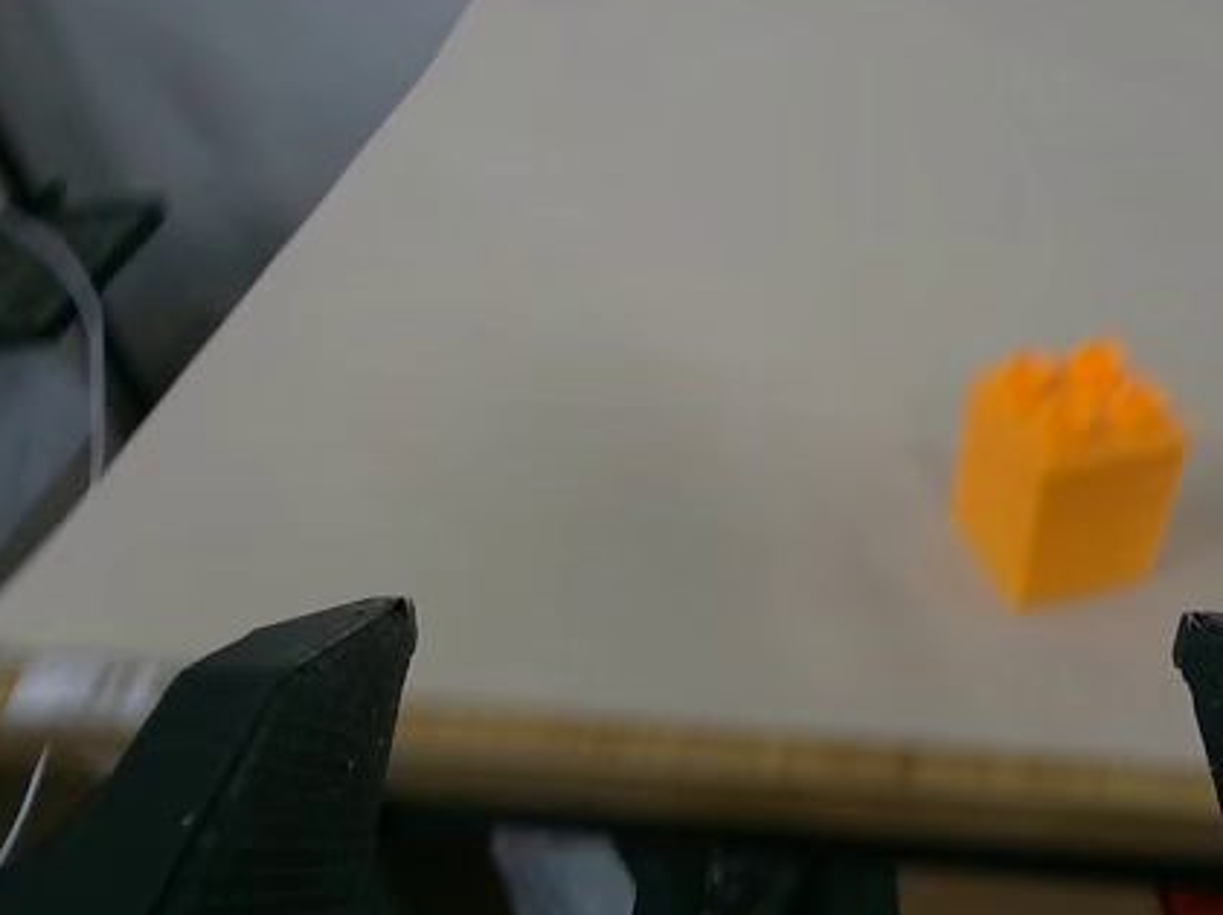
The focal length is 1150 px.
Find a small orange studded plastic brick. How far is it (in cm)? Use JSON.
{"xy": [1076, 451], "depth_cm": 20.9}
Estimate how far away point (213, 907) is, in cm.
6.3
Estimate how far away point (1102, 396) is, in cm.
21.7
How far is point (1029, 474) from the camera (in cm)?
21.4
